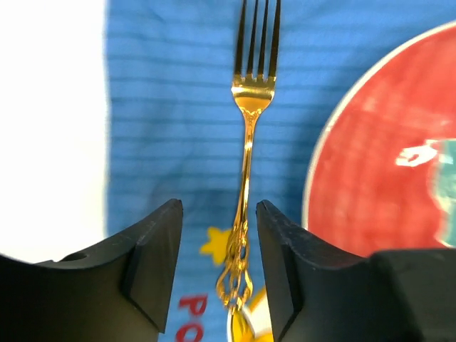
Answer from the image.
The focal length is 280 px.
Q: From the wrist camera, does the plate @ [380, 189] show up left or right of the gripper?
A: Right
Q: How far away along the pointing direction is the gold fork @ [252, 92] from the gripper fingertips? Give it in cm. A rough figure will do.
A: About 6 cm
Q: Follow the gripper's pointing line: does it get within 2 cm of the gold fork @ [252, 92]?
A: No
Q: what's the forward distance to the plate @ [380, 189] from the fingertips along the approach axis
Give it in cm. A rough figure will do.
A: About 2 cm
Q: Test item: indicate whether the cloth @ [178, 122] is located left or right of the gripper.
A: Left
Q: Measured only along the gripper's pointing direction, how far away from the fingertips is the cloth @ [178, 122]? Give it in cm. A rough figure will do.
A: About 5 cm
